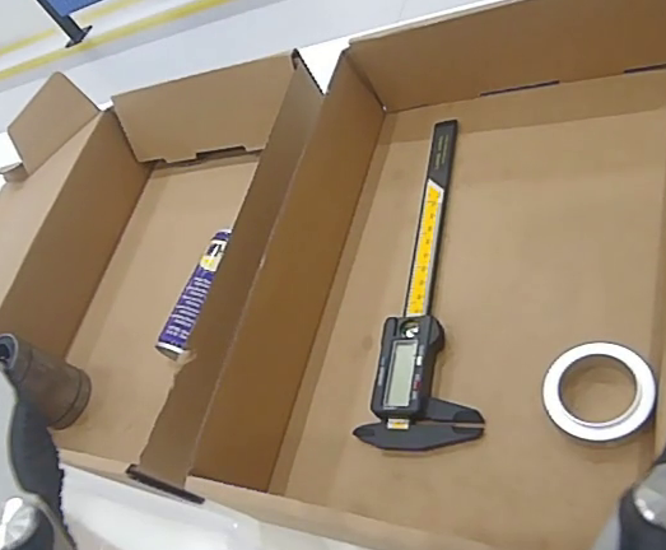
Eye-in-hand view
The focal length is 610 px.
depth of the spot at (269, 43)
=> ~2321 millimeters
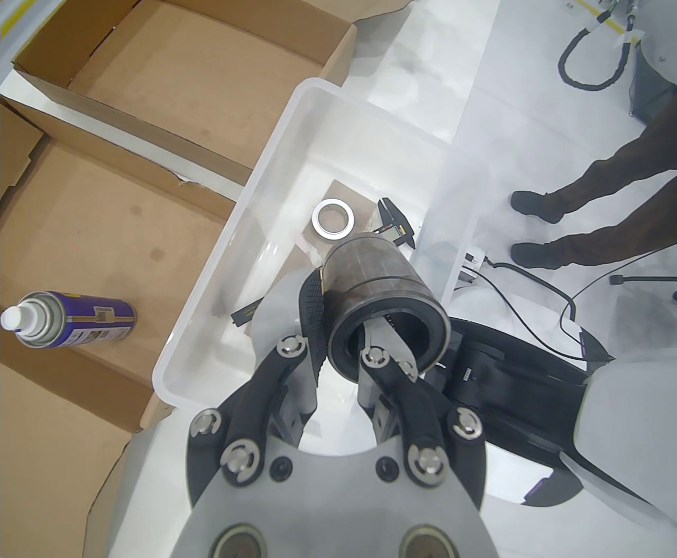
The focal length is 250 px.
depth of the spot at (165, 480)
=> ~256 millimeters
